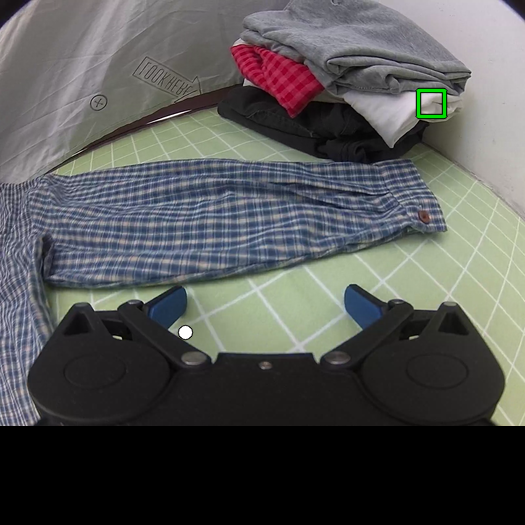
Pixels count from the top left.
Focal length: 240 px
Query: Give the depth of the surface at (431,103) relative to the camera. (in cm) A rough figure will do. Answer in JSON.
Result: {"estimate_cm": 18}
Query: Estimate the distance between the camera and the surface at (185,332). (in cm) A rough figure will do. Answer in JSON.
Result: {"estimate_cm": 13}
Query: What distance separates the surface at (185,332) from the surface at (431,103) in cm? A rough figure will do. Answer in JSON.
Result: {"estimate_cm": 28}
